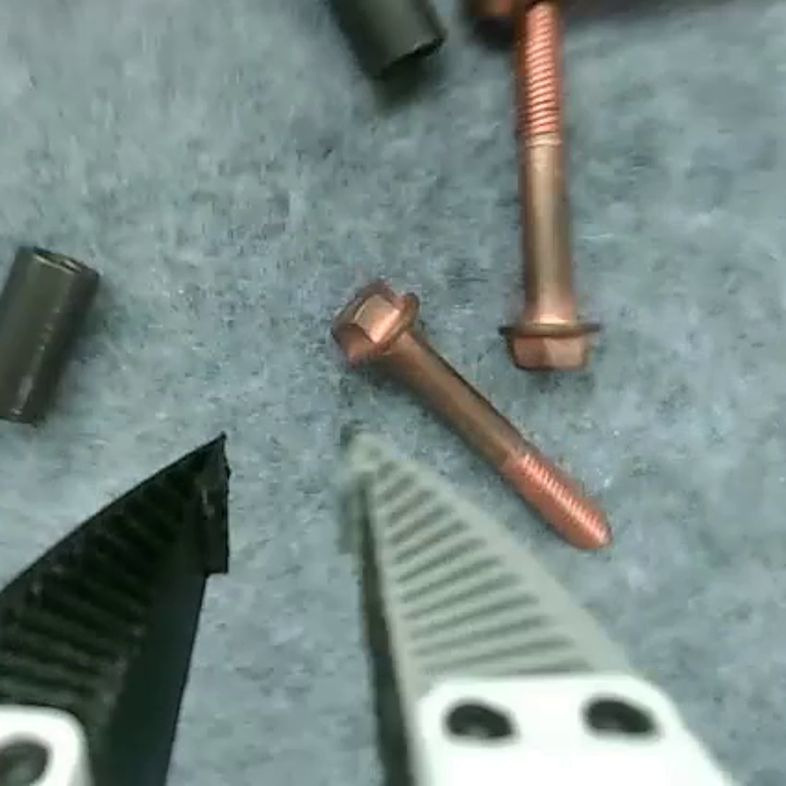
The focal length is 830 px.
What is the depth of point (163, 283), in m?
0.181
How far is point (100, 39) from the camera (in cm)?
17.8
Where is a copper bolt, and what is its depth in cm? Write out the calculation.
Pixel: (468, 418)
Edges: (353, 296), (567, 541)
Size in the image = √((567 - 353)² + (541 - 296)²) = 325 px
Physical size ≈ 7.3 cm
Distance from the camera = focal length × physical size / size in the image = 830 × 7.3 / 325 = 18.6 cm
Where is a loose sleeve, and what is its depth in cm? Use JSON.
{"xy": [30, 337], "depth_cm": 16.7}
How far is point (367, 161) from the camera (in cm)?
17.9
